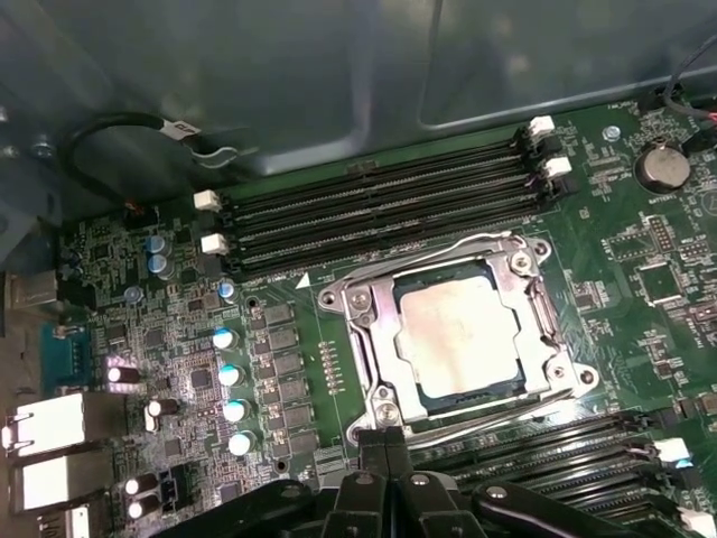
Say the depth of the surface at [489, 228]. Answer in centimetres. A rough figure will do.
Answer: 20 cm
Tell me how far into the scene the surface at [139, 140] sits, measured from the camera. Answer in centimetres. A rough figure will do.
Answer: 16 cm
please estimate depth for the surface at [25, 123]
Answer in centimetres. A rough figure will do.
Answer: 14 cm
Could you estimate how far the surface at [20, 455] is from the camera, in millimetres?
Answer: 147 mm
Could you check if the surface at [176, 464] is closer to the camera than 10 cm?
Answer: no
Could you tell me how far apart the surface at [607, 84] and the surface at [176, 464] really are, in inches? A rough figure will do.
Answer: 10 in
